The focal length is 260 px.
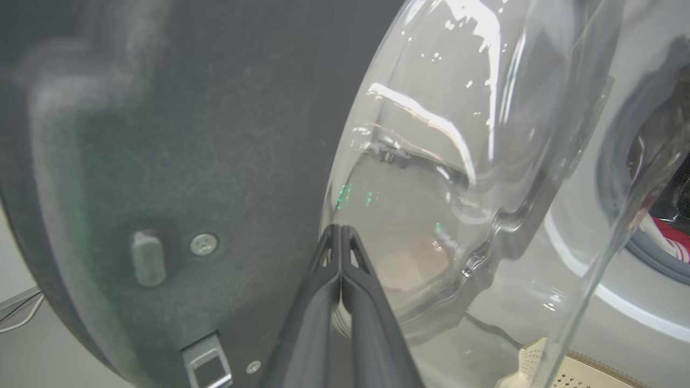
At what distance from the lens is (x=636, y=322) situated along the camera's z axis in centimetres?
36.5

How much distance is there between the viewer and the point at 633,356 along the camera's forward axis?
373 millimetres
